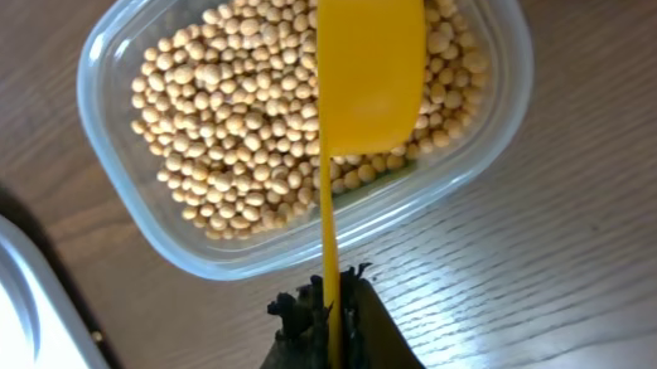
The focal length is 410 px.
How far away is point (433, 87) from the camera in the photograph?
0.15 meters

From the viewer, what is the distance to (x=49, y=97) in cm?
25.5

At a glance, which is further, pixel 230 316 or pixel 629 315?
pixel 230 316

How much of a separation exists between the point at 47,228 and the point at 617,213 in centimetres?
34.3

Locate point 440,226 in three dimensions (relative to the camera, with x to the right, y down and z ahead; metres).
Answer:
(0.058, 0.022, 0.214)

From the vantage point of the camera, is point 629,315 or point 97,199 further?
point 97,199

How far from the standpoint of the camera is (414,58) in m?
0.12

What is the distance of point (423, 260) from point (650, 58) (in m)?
0.14

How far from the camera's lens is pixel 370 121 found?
0.12m

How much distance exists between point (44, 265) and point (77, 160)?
0.08 meters

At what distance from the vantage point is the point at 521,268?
209 millimetres

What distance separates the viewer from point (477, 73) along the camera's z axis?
0.14 metres

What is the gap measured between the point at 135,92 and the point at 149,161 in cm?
3.1

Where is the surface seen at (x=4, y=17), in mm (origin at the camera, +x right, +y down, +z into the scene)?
(-204, -106, 249)

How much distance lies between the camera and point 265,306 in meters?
0.25

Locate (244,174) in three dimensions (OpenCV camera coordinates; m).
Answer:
(-0.036, -0.004, 0.173)

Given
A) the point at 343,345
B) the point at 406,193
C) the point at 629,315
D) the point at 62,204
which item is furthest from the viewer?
the point at 62,204

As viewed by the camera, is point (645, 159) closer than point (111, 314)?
Yes

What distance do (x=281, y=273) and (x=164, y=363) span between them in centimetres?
11.8

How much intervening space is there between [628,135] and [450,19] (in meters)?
0.11

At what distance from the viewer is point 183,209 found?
0.18 meters

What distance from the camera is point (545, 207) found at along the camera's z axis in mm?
199

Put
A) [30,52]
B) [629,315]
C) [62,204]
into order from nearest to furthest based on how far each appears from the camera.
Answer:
[629,315], [30,52], [62,204]
